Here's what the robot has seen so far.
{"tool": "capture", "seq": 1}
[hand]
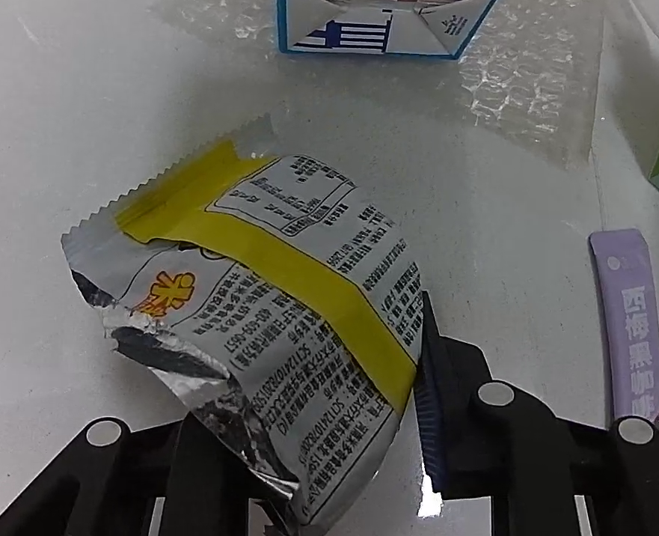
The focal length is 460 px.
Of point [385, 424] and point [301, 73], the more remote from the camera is point [301, 73].
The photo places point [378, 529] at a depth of 13.4 centimeters.
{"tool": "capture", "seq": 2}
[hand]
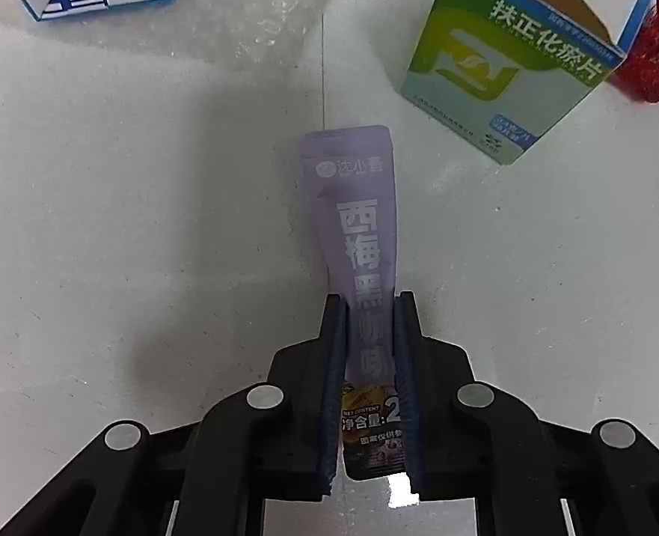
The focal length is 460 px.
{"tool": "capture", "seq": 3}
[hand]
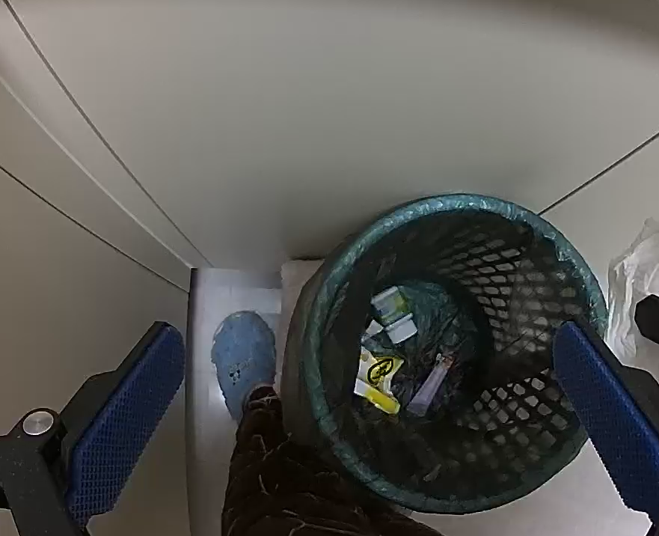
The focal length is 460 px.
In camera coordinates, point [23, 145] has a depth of 24.6 centimeters.
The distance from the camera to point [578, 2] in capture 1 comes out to 16.2 centimeters.
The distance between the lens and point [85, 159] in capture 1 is 14.4 centimeters.
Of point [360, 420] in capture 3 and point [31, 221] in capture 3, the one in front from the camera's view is point [31, 221] in capture 3.
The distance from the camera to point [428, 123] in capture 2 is 15.4 centimeters.
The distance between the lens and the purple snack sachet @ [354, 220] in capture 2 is 13.0 centimeters.
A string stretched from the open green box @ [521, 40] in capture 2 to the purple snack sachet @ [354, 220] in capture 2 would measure 6.7 centimeters.
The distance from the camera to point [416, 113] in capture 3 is 25.2 centimeters.
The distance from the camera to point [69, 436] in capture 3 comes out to 7.0 centimeters.
